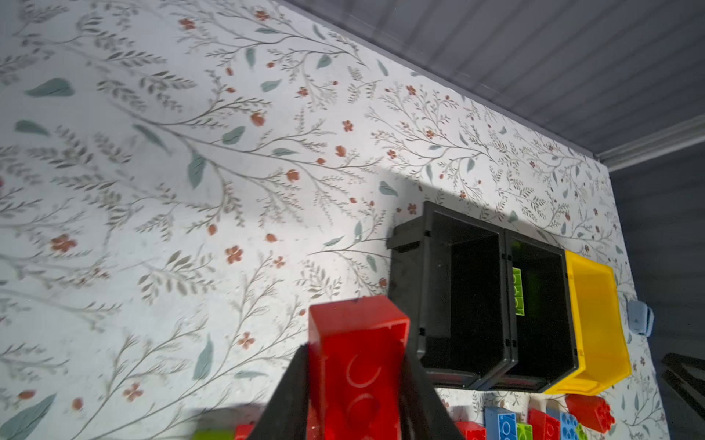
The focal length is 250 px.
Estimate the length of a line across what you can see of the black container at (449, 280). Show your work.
Real size ≈ 19.1 cm
Edges: (445, 207), (457, 387)
Size in the image = √((457 - 445)² + (387 - 207)²) = 180 px
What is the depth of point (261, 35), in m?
0.319
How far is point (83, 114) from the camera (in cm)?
22.7
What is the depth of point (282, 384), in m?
0.074
